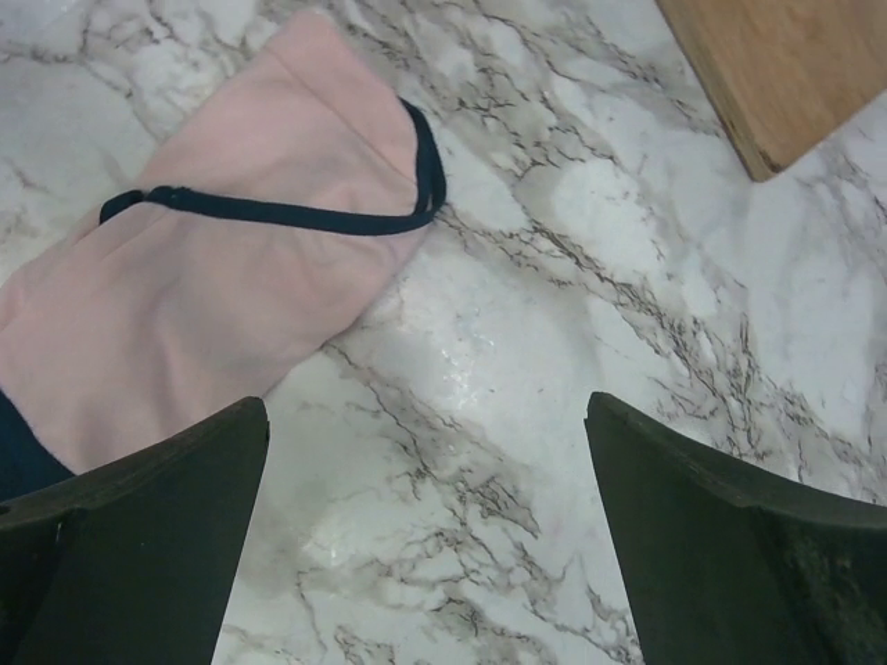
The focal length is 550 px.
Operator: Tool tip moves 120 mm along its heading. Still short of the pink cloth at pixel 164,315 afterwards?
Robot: no
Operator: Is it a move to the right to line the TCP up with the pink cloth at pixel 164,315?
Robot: no
